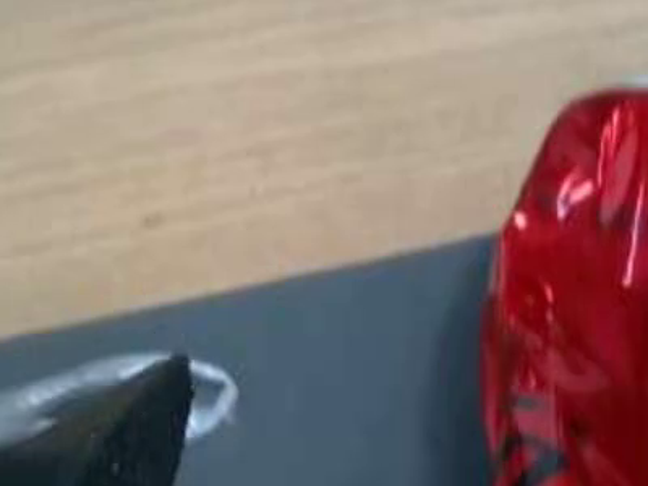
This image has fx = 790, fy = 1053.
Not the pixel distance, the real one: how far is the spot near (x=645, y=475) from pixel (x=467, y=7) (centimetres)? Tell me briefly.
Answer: It comes to 19.9 centimetres.
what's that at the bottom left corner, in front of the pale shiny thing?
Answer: Dark pointed tip, likely a gripper finger
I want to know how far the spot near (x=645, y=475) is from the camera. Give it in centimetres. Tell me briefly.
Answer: 13.8 centimetres.
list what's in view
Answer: A shiny red object, a dark pointed gripper tip, something pale or clear and shiny behind the tip, a grey surface and a light wood-look surface.
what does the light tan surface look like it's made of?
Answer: It looks like wood or a wood-grain laminate.
